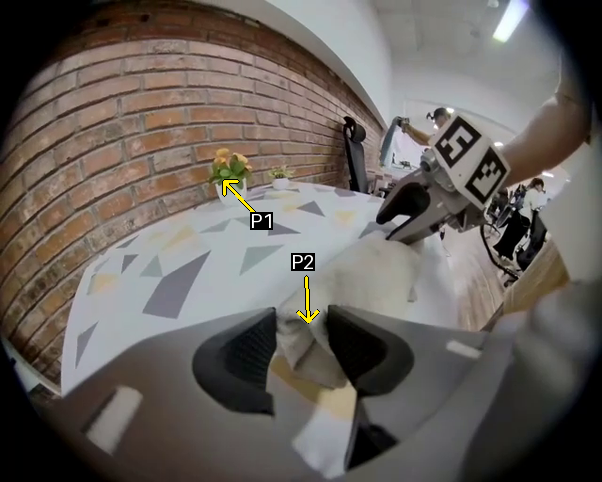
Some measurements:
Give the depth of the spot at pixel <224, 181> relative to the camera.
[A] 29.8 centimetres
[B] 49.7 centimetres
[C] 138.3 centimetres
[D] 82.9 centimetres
[A]

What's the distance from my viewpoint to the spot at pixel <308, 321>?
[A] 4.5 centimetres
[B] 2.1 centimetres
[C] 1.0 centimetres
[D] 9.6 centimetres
[D]

